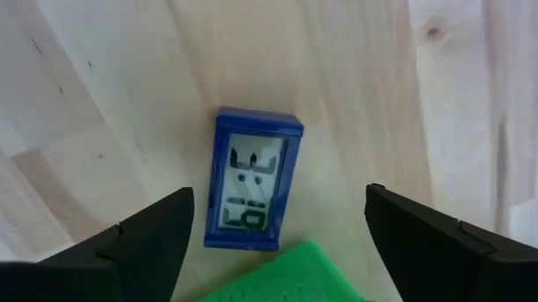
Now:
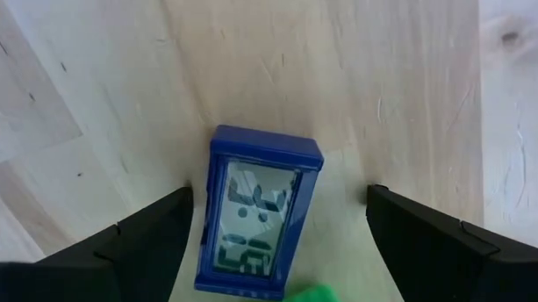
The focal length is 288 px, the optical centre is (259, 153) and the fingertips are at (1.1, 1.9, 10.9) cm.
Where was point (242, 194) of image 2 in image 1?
[241, 161]
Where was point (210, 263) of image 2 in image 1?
[216, 223]
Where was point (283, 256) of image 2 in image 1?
[276, 213]
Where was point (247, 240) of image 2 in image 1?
[246, 200]
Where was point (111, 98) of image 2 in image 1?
[129, 89]
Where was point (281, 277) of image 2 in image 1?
[275, 231]
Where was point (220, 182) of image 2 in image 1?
[224, 150]
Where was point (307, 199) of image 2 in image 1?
[293, 163]
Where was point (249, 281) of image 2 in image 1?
[249, 236]
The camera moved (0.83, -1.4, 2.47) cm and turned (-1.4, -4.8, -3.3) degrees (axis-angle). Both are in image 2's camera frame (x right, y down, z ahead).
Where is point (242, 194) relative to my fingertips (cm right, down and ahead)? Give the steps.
In image 1: (241, 161)
Lens distortion: small
Without the rotation = (241, 161) rotated by (1.4, 4.8, 3.3) degrees = (265, 154)
Shift in y = 154 - 194 = -40 px
Pixels from centre = 154 - 153 = 1 px
Depth = (focal length * move down - pixels from centre * move ahead) / shift = (288 * (-1.4) - 1 * 2.47) / (-40) = (-403.2 - 2.47) / (-40) = -405.67 / (-40) = 10.1 cm
Right of the camera = (x - centre x) * depth / focal length = (242 - 259) * 10.1 / 288 = -0.6 cm
Down from the camera = (y - centre y) * depth / focal length = (194 - 153) * 10.1 / 288 = 1.4 cm
Offset = (right, down, depth) - fingertips = (-0.6, 1.4, 10.1) - (1.1, 1.9, 10.9) = (-1.7, -0.5, -0.8) cm
Would the fingertips close on that exact spot? yes
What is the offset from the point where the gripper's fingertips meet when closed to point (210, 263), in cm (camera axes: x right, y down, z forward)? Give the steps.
In image 1: (216, 223)
Lens distortion: small
Without the rotation = (216, 223) rotated by (1.4, 4.8, 3.3) degrees = (237, 213)
Shift in y = 213 - 263 = -50 px
Pixels from centre = 213 - 153 = 60 px
Depth = (focal length * move down - pixels from centre * move ahead) / shift = (288 * (-1.4) - 60 * 2.47) / (-50) = (-403.2 - 148.2) / (-50) = -551.4 / (-50) = 11.0 cm
Right of the camera = (x - centre x) * depth / focal length = (210 - 259) * 11.0 / 288 = -1.9 cm
Down from the camera = (y - centre y) * depth / focal length = (263 - 153) * 11.0 / 288 = 4.2 cm
Offset = (right, down, depth) - fingertips = (-1.9, 4.2, 11.0) - (1.1, 1.9, 10.9) = (-3.0, 2.3, 0.1) cm
Would the fingertips close on that exact spot? no
